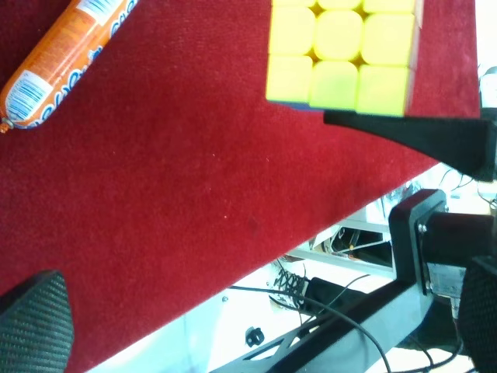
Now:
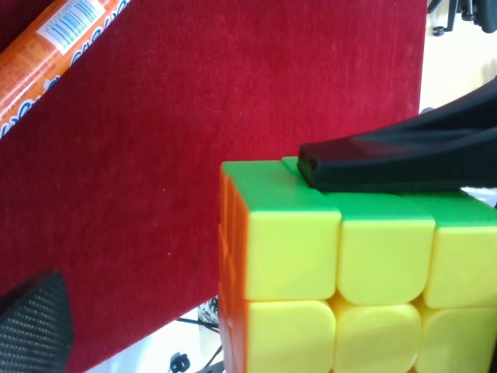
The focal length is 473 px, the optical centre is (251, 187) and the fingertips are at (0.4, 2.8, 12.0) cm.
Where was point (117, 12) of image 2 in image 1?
out of view
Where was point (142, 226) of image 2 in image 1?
[196, 190]
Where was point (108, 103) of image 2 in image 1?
[151, 73]
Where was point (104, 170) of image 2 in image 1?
[154, 137]
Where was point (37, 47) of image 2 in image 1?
[78, 20]
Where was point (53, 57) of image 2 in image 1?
[94, 30]
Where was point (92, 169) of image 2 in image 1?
[143, 136]
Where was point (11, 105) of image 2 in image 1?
[61, 75]
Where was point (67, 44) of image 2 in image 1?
[105, 16]
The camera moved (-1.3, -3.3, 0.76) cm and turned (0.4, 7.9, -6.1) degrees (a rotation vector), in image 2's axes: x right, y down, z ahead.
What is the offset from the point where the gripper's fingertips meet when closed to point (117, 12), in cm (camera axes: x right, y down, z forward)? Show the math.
In image 1: out of view, so can't triangulate
Estimated depth ≈ 30.3 cm
Right of the camera = (x - centre x) * depth / focal length = (117 - 251) * 30.3 / 473 = -8.6 cm
Down from the camera = (y - centre y) * depth / focal length = (12 - 187) * 30.3 / 473 = -11.2 cm
From the fingertips = (right, down, depth) - fingertips = (-8.6, -11.2, 30.3) - (0.4, 2.8, 12.0) = (-9.0, -14.0, 18.3) cm
Would the fingertips close on that exact spot? no
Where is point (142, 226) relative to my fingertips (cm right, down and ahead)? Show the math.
In image 1: (196, 190)
Lens distortion: small
Without the rotation = (196, 190) rotated by (-0.4, -7.9, 6.1) degrees = (128, 184)
Parallax in y = 184 - 226 = -42 px
Pixels from centre = 184 - 187 = -3 px
Depth = (focal length * move down - pixels from centre * move ahead) / parallax = (473 * (-3.3) - (-3) * 0.76) / (-42) = (-1560.9 - (-2.28)) / (-42) = -1558.62 / (-42) = 37.1 cm
Right of the camera = (x - centre x) * depth / focal length = (142 - 251) * 37.1 / 473 = -8.5 cm
Down from the camera = (y - centre y) * depth / focal length = (226 - 187) * 37.1 / 473 = 3.1 cm
From the fingertips = (right, down, depth) - fingertips = (-8.5, 3.1, 37.1) - (0.4, 2.8, 12.0) = (-8.9, 0.3, 25.1) cm
Would the fingertips close on that exact spot? no
